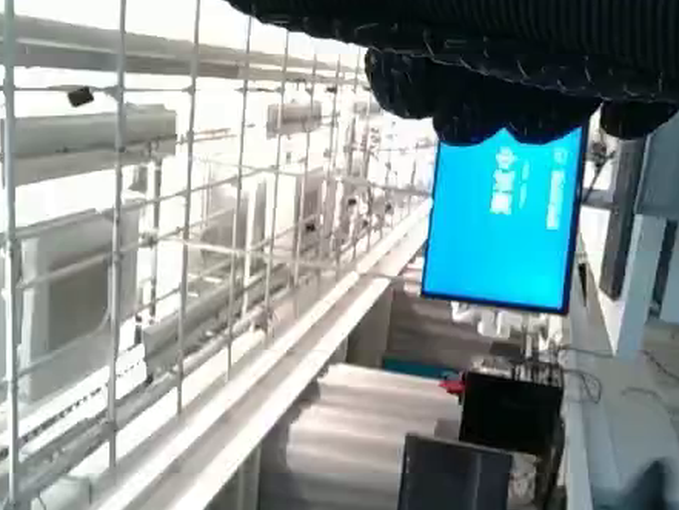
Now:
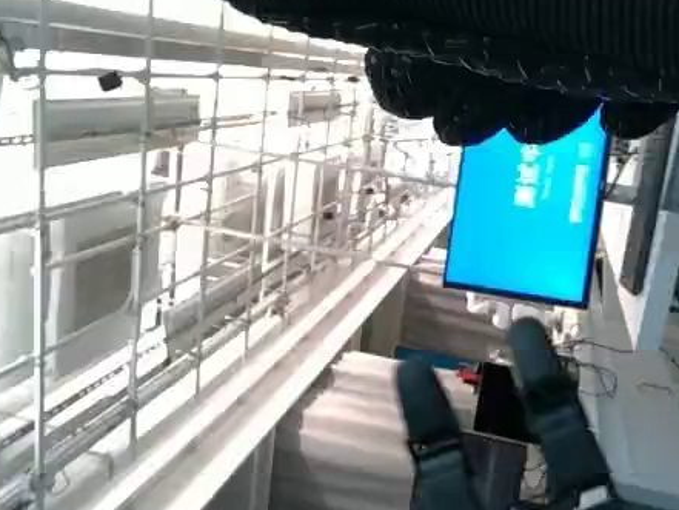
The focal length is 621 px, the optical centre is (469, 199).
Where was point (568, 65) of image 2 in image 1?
on the gripper
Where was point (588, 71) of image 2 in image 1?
on the gripper
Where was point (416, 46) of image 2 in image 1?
on the gripper
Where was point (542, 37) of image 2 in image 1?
on the gripper
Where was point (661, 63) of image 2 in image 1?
on the gripper
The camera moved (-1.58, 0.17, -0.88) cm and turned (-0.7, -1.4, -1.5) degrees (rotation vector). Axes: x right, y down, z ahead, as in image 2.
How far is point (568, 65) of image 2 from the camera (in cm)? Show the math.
Same point in image 1: it moves with the camera, so can't triangulate
Depth: about 7.0 cm
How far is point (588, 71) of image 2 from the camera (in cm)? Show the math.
Same point in image 1: it moves with the camera, so can't triangulate
Depth: about 6.9 cm
